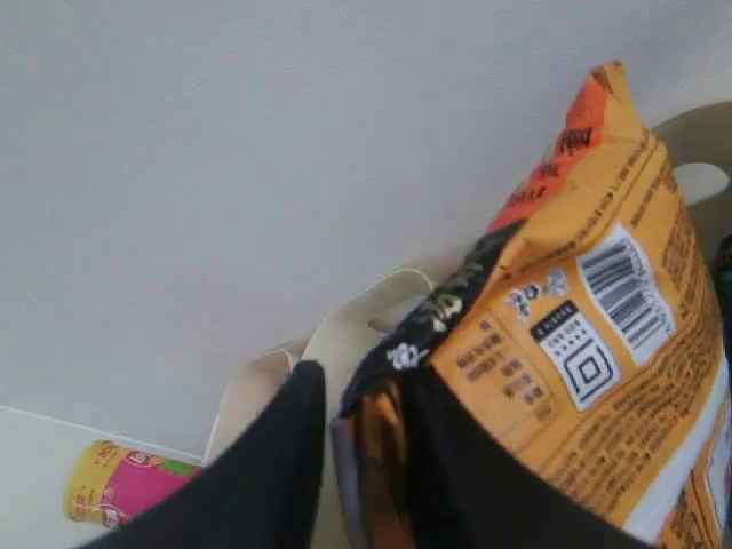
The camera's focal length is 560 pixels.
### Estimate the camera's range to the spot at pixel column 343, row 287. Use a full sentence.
The range from the camera to the spot at pixel column 343, row 287 is 16.5in.

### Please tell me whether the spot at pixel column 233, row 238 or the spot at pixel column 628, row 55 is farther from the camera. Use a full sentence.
Of the spot at pixel column 233, row 238 and the spot at pixel column 628, row 55, the camera is farther from the spot at pixel column 233, row 238.

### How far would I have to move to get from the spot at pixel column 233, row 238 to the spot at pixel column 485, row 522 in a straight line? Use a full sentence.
The distance from the spot at pixel column 233, row 238 to the spot at pixel column 485, row 522 is 12.9in.

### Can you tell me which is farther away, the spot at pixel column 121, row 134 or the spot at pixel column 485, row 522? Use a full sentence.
Comparing how far the spot at pixel column 121, row 134 and the spot at pixel column 485, row 522 are from the camera, the farther is the spot at pixel column 121, row 134.

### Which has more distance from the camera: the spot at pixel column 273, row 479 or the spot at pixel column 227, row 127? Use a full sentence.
Of the two, the spot at pixel column 227, row 127 and the spot at pixel column 273, row 479, the farther is the spot at pixel column 227, row 127.

